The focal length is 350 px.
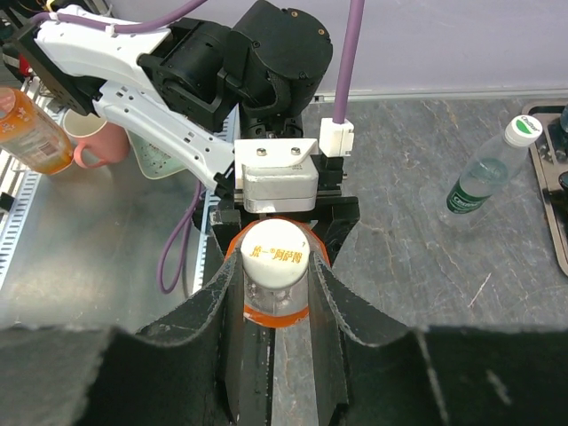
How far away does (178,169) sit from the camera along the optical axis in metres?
0.634

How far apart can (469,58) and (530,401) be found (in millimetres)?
800

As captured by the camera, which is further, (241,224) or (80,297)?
(80,297)

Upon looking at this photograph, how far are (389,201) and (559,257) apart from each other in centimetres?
26.9

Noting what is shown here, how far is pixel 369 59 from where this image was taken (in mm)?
685

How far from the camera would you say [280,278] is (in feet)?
0.462

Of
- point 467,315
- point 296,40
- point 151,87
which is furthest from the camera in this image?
point 467,315

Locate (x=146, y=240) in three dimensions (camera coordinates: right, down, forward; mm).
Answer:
(-236, 47, 603)

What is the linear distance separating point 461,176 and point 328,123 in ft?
1.155

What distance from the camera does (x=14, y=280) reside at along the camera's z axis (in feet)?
1.948

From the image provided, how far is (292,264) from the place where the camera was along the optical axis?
0.143 metres

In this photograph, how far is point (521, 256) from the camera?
0.543 metres

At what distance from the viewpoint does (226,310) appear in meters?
0.087

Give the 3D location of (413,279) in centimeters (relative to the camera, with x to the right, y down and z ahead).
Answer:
(20.5, 10.2, 54.3)

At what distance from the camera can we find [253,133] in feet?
0.937

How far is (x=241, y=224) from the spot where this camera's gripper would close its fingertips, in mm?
110

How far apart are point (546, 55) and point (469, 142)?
239 millimetres

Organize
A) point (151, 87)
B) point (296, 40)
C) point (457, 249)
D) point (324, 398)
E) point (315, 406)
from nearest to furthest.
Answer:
1. point (324, 398)
2. point (296, 40)
3. point (151, 87)
4. point (315, 406)
5. point (457, 249)

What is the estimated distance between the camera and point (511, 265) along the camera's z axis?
539 mm

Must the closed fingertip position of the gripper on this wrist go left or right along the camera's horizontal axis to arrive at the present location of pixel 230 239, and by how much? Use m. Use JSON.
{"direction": "left", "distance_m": 0.036}

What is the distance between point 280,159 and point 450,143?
1.801 feet

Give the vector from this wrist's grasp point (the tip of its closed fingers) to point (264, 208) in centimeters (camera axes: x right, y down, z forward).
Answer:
(-0.8, -2.4, 5.1)

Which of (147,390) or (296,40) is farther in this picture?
(296,40)

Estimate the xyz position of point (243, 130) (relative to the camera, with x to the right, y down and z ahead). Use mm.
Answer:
(-33, -71, 295)

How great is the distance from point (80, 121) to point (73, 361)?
69.4cm

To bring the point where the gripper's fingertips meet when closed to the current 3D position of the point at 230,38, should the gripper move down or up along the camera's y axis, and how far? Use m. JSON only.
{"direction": "up", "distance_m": 0.140}

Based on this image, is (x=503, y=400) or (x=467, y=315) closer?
(x=503, y=400)
